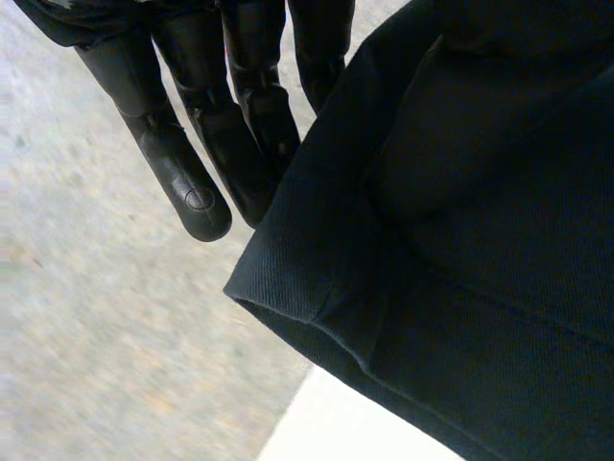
Operator: How far is the point at (6,253) from where the picture was taken, in mm? No need to be exact. Digits only.
Robot: 465
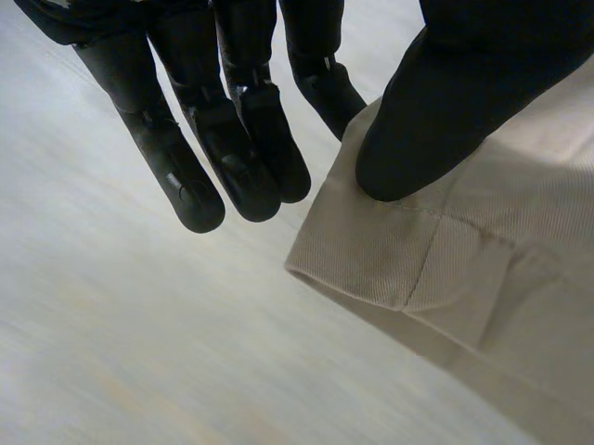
Operator: How far is the point at (464,421) from where the picture was taken, in mm? No need to be exact. Digits only.
Robot: 439
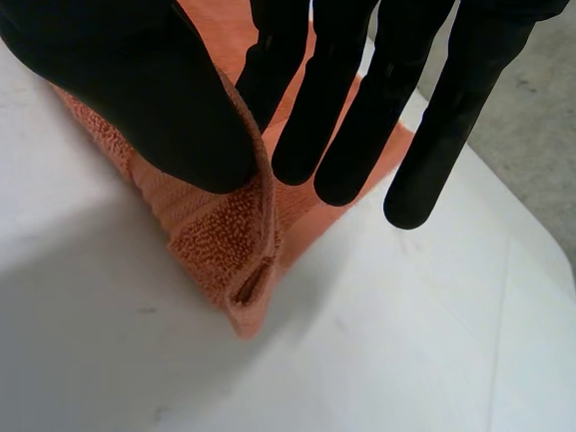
Operator: How far is the point at (321,254) from where the picture was taken, in mm? No need to be exact. Digits only.
Robot: 217
